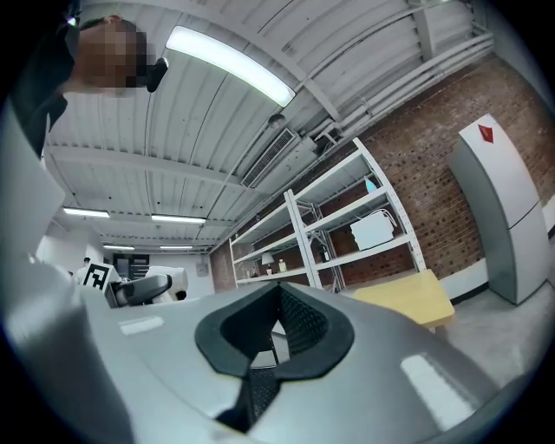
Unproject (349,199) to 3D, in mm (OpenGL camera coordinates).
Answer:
(929, 253, -1642)

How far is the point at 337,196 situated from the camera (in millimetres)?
1761

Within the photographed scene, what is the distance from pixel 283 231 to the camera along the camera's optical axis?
8.267 feet

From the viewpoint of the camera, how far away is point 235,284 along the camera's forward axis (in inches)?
153.85

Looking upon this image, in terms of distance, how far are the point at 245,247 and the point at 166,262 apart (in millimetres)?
4166

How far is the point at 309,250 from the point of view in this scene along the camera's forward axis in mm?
1353

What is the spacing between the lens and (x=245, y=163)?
6.959 ft

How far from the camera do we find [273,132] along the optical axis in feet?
5.547

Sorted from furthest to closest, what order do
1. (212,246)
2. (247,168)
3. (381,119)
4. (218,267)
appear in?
(212,246)
(218,267)
(247,168)
(381,119)

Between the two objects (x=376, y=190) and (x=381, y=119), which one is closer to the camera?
(x=376, y=190)

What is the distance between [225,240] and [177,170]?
3355mm

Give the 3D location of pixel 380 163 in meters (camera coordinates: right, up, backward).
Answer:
(1.275, 0.711, -1.374)

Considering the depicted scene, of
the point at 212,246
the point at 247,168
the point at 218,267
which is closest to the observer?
the point at 247,168

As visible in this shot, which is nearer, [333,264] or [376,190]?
[376,190]

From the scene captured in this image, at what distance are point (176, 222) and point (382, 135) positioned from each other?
4893 mm

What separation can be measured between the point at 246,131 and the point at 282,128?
0.507 m

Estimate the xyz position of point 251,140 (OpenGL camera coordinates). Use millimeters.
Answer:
(-415, 1103, -1674)

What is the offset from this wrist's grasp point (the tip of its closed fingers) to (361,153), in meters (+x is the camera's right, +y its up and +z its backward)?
(0.719, 0.637, -0.881)

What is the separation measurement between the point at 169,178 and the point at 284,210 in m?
2.070

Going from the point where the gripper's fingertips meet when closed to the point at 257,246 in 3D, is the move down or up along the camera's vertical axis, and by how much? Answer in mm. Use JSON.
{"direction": "down", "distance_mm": 628}

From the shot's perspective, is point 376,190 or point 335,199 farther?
point 335,199

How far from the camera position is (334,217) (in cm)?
116.4

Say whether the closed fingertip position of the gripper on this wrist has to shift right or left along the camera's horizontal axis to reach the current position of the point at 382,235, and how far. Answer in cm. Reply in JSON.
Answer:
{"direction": "right", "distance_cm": 80.1}

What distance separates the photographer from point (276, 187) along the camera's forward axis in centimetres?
244.3

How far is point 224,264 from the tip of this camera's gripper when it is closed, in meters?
5.273

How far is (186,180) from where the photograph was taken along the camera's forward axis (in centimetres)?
202.5

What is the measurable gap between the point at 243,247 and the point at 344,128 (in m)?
3.538
